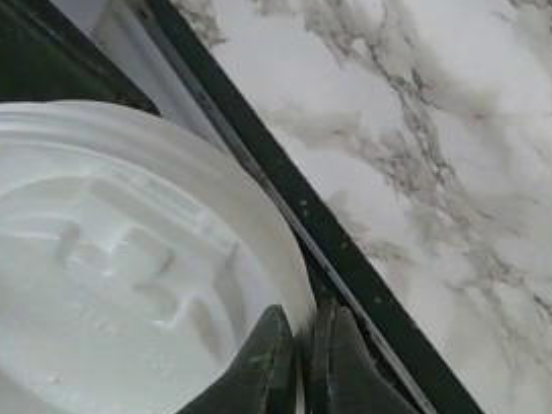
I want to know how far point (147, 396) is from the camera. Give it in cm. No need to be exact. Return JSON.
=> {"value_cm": 16}
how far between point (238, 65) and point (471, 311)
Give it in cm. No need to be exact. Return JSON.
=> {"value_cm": 26}
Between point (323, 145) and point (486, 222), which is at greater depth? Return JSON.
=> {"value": "point (323, 145)"}
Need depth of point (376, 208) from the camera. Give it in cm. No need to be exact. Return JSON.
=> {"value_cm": 48}
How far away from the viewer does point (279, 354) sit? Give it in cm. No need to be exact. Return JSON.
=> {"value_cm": 11}
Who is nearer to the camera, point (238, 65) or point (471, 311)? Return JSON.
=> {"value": "point (471, 311)"}
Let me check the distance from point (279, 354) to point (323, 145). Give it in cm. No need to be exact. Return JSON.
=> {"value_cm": 41}
